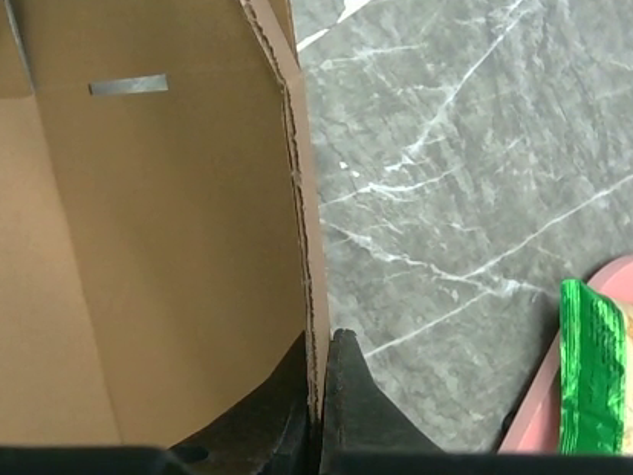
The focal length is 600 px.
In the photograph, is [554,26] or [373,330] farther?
[554,26]

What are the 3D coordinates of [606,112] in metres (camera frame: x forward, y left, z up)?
(0.469, -0.230, 0.099)

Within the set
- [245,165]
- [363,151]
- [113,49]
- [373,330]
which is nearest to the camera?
[245,165]

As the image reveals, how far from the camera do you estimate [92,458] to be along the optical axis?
34 mm

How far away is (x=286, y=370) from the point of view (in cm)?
11.2

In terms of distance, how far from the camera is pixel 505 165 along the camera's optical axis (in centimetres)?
42.5

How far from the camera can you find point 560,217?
46.2 centimetres

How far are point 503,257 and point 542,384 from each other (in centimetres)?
10.6

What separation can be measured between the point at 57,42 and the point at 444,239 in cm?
26.5

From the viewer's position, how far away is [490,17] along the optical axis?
39.7 centimetres

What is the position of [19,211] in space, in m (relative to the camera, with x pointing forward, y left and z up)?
(0.264, 0.127, 0.011)

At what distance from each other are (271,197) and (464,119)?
273 millimetres

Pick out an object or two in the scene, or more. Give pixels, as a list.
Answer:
- cardboard [77, 213]

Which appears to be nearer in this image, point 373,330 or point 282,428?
point 282,428

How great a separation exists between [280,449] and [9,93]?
23.4 cm

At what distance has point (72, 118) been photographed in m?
0.236

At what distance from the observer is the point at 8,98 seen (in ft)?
0.844

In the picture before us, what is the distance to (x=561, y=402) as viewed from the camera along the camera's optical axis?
42.3 cm
